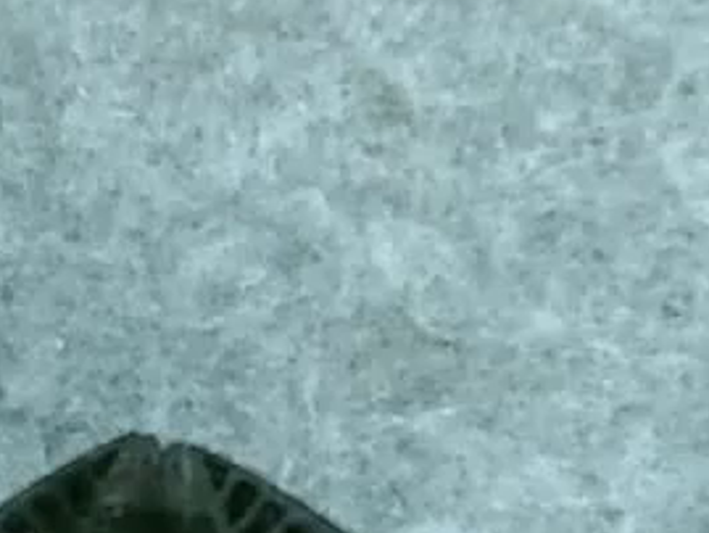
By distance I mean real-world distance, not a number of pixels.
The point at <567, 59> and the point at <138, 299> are 0.06 metres apart.
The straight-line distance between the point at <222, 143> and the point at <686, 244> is 0.06 metres.
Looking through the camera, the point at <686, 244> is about 0.14 metres away.
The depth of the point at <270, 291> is 0.14 metres.
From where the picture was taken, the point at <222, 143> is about 0.14 metres away.
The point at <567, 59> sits 0.15 metres from the camera.
